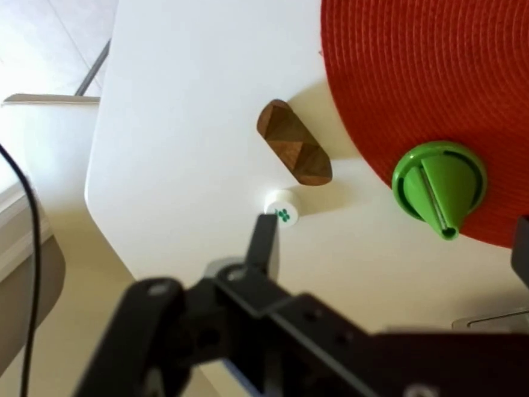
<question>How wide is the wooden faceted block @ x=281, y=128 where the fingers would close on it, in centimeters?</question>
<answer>3.1 centimeters</answer>
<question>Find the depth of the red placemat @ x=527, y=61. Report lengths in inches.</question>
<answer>11.6 inches</answer>
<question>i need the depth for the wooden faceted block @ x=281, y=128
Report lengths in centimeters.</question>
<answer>32.6 centimeters</answer>
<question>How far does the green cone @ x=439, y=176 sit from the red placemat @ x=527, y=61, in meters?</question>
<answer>0.096 meters</answer>
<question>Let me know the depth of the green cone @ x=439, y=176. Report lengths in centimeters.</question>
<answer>30.6 centimeters</answer>
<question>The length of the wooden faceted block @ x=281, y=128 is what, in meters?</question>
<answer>0.073 meters</answer>
